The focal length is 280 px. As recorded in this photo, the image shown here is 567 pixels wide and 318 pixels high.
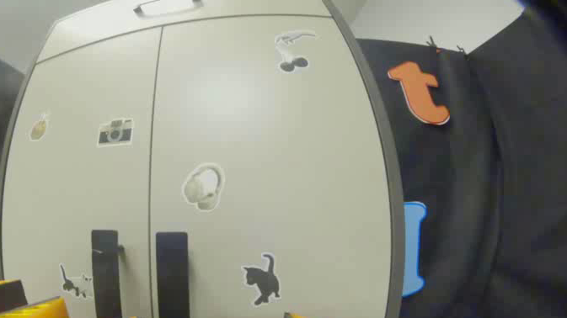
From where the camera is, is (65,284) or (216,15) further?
(216,15)

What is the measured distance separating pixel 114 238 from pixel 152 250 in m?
0.042

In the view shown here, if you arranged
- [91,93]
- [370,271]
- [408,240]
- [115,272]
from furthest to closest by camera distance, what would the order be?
[408,240], [91,93], [370,271], [115,272]

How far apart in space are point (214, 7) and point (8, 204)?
1.452ft

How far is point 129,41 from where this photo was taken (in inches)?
12.30

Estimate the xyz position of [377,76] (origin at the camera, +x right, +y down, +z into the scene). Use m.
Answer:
(0.309, -0.301, 0.785)

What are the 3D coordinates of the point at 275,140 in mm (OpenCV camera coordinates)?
(-8, -21, 265)

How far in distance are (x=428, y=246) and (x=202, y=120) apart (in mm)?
657

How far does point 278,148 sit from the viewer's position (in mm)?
262

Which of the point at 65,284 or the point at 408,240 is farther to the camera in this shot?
the point at 408,240

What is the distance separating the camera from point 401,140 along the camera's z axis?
2.310 ft

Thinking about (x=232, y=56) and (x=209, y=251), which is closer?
(x=209, y=251)

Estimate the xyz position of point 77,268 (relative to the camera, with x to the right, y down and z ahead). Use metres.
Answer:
(-0.220, 0.130, 0.204)

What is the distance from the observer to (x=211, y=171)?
251mm

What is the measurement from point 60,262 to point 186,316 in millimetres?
176

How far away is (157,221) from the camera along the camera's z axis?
0.755ft

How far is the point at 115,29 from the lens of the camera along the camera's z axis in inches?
12.79

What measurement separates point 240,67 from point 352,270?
0.877 ft

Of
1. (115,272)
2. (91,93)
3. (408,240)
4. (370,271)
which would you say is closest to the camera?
(115,272)

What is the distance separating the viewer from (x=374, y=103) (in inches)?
11.16

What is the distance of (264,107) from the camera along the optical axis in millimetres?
277

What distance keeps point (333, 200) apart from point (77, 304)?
30.5 centimetres

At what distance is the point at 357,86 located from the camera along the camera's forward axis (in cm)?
29.2
